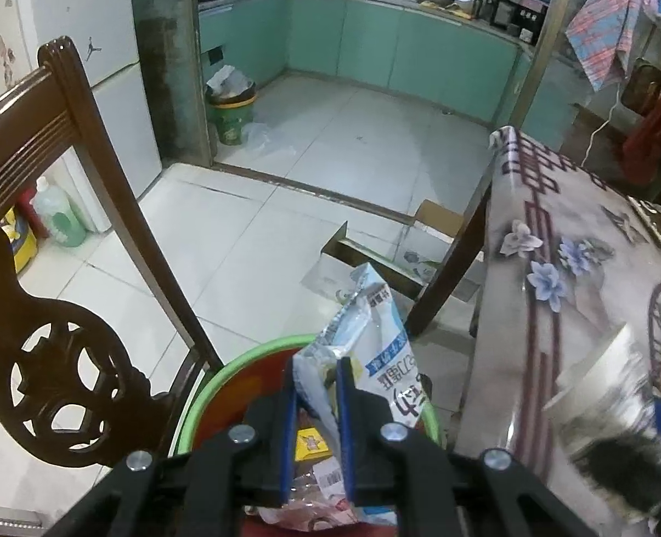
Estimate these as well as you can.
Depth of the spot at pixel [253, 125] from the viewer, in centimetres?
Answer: around 170.0 centimetres
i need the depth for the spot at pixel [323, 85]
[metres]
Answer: around 2.271 metres
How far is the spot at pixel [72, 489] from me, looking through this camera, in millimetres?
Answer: around 618 millimetres
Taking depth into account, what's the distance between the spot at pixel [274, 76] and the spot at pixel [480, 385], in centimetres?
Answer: around 257.1 centimetres
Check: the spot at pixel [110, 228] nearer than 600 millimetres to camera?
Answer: no
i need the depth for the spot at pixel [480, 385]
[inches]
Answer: around 10.3 inches
